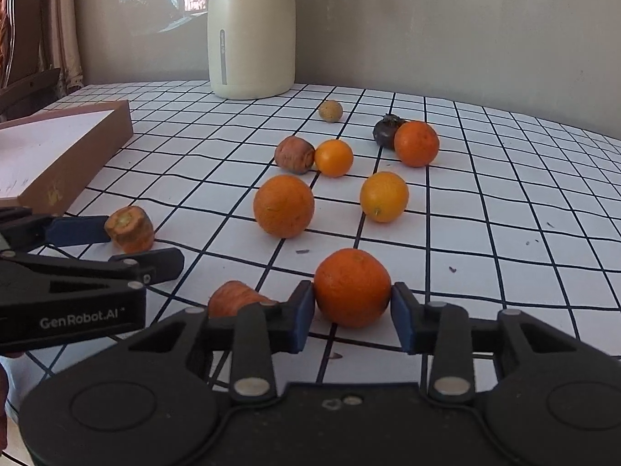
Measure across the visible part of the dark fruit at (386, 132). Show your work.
Physical span ~ 3.7 cm
Edge pixels: (380, 147), (394, 114)
Span in pixels = sqrt((394 - 380)**2 + (147 - 114)**2) = 36 px
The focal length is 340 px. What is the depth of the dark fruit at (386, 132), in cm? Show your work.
Depth = focal length * physical span / span in pixels = 340 * 3.7 / 36 = 34.9 cm
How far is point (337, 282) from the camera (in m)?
0.136
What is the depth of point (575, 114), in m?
0.503
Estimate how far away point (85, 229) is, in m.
0.179
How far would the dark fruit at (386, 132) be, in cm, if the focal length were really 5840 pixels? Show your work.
Depth = focal length * physical span / span in pixels = 5840 * 3.7 / 36 = 600.2 cm
